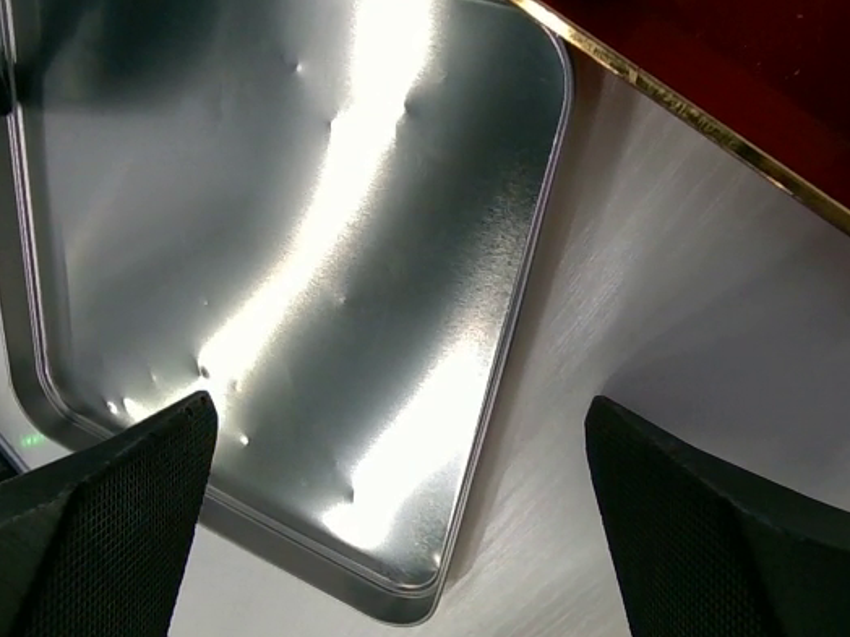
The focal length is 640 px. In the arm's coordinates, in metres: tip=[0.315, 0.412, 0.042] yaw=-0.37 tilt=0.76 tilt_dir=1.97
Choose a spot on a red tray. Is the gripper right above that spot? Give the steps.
Red tray: at (782, 46)
Going straight down, the gripper lands at: (451, 370)
Offset right in the picture ≈ 0.064 m
Offset up in the picture ≈ 0.078 m
Picture right, in the arm's axes = (cos(yaw), sin(yaw)) = (cos(-0.37), sin(-0.37)) = (0.932, -0.362)
Picture up, in the arm's axes = (-sin(yaw), cos(yaw)) = (0.362, 0.932)
Move = offset right × picture right + offset up × picture up = 0.064 × (0.932, -0.362) + 0.078 × (0.362, 0.932) = (0.088, 0.050) m
Target = tip + move = (0.315, 0.412) + (0.088, 0.050) = (0.403, 0.462) m
Distance to move = √(0.088² + 0.050²) = 0.101 m
Lined up (within 0.02 m)? 0.101 ≥ 0.02, so no
